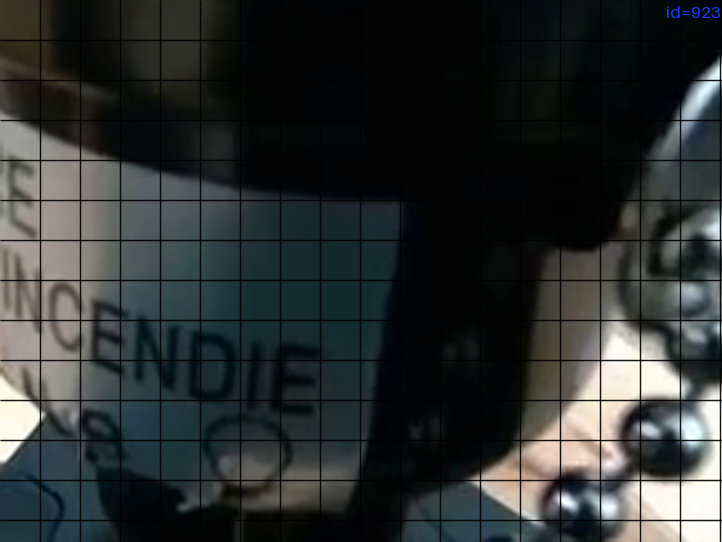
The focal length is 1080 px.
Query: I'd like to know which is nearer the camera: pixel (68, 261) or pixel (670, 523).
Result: pixel (68, 261)
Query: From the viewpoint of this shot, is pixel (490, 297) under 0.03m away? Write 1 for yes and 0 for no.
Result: 0
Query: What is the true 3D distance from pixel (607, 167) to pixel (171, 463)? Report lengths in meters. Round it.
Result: 0.03m
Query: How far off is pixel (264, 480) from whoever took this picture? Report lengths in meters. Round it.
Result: 0.07m
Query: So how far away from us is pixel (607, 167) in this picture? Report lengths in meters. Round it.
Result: 0.07m
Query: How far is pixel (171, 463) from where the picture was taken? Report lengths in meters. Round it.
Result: 0.07m
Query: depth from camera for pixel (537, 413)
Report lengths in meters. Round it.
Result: 0.07m
